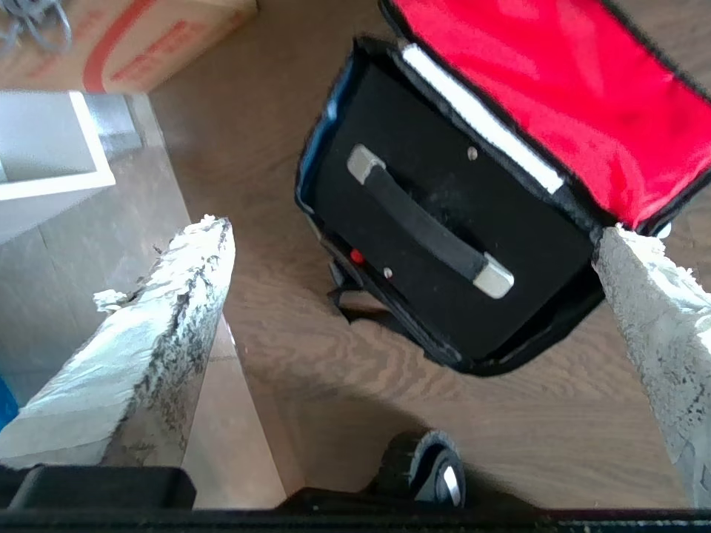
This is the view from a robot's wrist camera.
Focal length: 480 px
Less than 200 mm between the lens and pixel (645,93)?
A. Yes
B. No
B. No
For this image, determine the depth of pixel (81,300).
A. 609 mm
B. 1228 mm
B. 1228 mm
Need depth of pixel (219,21) from the camera.
A. 1457 mm
B. 673 mm
B. 673 mm
Estimate how far from the lens pixel (245,92) is.
A. 397 mm
B. 742 mm
B. 742 mm
I'd like to know the distance between pixel (219,21) and pixel (515,154).
A. 240 mm
B. 500 mm
C. 115 mm
B. 500 mm
Going by depth from the camera, is pixel (332,332) the nearer one relative to pixel (407,158)?
A. Yes
B. No
B. No
Tell me the distance from the viewpoint to pixel (515,154).
A. 259 mm
B. 564 mm
C. 382 mm
C. 382 mm
Please determine how far apart pixel (332,332) and pixel (81,300) are.
A. 1277 mm
B. 805 mm
C. 507 mm
D. 319 mm
B. 805 mm
